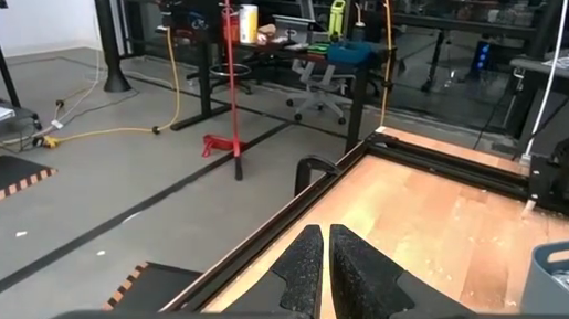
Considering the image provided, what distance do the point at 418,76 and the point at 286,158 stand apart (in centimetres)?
202.1

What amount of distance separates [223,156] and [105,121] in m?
1.103

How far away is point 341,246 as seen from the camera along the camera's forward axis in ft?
0.286

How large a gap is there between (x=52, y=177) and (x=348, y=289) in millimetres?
2483

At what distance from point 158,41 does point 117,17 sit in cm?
49.4

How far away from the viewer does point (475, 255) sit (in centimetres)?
50.2

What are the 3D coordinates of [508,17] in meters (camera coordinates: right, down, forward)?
(1.956, -1.241, 3.116)

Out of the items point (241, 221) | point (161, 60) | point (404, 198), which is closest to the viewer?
point (404, 198)

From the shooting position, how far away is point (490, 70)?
3593 mm

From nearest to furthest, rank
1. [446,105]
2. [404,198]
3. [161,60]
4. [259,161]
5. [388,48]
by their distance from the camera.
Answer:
[404,198] → [388,48] → [259,161] → [446,105] → [161,60]

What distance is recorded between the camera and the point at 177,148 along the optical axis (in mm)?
2554

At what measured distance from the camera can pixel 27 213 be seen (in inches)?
71.94

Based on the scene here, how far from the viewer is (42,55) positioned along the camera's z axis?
4.391 meters

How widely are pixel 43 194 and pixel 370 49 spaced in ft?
6.587

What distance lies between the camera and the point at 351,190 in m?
0.637

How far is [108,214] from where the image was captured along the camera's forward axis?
6.086ft

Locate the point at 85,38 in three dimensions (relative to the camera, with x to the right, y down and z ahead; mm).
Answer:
(-2476, -1511, 4523)

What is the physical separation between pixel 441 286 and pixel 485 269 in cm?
8.0

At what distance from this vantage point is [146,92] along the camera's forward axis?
3.517m

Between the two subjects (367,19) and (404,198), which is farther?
(367,19)

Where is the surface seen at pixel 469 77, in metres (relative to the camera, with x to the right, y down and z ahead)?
(1.903, -0.841, 3.676)

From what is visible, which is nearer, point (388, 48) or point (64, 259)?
point (64, 259)

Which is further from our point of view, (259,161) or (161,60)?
(161,60)
